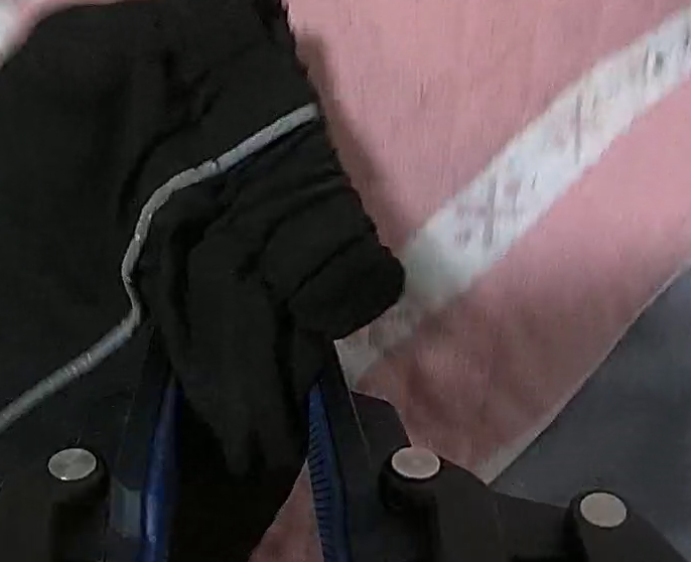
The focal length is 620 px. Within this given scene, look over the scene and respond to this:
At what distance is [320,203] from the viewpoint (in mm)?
118

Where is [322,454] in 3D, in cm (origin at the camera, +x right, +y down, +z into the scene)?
(-0.3, 2.6, 9.0)

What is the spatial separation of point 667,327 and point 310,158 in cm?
13.4

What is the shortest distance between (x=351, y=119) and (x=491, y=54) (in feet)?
0.138

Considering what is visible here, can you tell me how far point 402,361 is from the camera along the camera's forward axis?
0.147 m

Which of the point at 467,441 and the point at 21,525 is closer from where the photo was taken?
the point at 21,525

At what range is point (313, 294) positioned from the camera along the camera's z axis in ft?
0.368

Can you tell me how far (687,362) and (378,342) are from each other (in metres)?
0.108

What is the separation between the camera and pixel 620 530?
6.5cm

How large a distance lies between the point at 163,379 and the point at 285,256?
0.107 ft

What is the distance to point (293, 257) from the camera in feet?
0.373

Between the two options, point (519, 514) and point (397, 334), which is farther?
point (397, 334)

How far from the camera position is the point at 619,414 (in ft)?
0.581

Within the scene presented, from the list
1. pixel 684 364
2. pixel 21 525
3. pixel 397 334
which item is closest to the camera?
pixel 21 525

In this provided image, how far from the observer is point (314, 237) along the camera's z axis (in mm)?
115

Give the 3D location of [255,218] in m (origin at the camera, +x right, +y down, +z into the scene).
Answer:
(-0.017, -0.012, 0.119)

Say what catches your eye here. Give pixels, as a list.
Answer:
- pink pillow (497, 4)
- jacket (44, 226)

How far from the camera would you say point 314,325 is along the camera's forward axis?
0.113m
